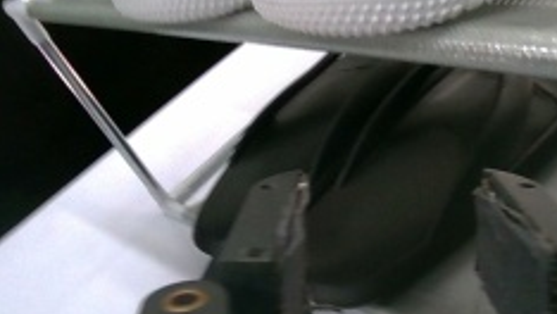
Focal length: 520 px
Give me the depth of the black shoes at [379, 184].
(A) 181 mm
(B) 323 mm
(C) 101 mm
B
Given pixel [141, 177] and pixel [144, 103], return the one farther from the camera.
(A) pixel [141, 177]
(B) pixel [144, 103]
B
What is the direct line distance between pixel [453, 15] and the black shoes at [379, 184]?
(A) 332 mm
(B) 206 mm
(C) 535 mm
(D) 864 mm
B
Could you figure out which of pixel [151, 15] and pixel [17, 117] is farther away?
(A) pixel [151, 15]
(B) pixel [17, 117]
B
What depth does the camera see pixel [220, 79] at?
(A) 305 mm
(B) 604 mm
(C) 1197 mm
B
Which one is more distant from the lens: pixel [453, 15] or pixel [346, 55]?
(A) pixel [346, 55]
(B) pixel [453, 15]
A
